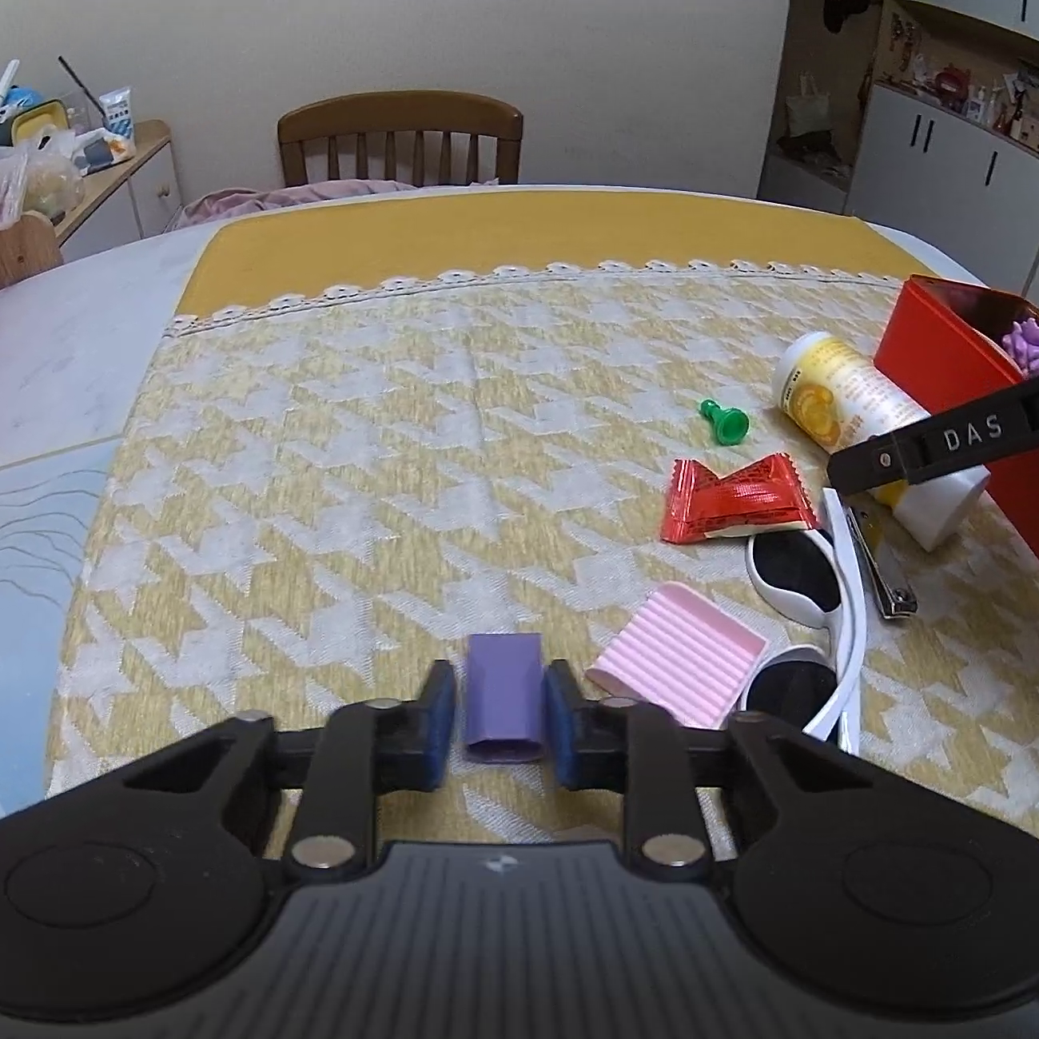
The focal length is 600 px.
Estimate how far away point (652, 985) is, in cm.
4.1
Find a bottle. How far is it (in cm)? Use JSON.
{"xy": [831, 388], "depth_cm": 22.5}
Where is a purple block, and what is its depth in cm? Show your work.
Pixel: (503, 665)
Endpoints: (503, 634), (505, 763)
Apparent size = sqrt((505 - 503)^2 + (763 - 634)^2) = 129 px
Physical size: about 3.6 cm
Distance from the camera = focal length * physical size / apparent size = 600 * 3.6 / 129 = 16.7 cm
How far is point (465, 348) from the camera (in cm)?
28.8
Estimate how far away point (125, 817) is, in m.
0.06
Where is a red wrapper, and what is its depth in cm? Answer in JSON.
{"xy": [765, 495], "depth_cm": 20.1}
